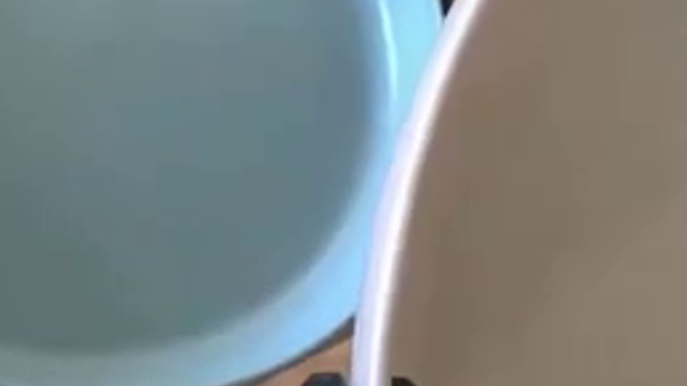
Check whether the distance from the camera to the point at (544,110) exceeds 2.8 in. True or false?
true
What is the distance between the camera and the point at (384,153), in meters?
Roughly 0.237 m from the viewpoint.
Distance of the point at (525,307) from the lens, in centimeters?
13.9 cm from the camera.
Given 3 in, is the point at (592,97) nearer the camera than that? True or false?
false
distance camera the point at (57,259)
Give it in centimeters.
Depth: 18.4 cm.
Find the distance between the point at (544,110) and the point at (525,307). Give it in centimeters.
Around 3.1 cm, point to point.
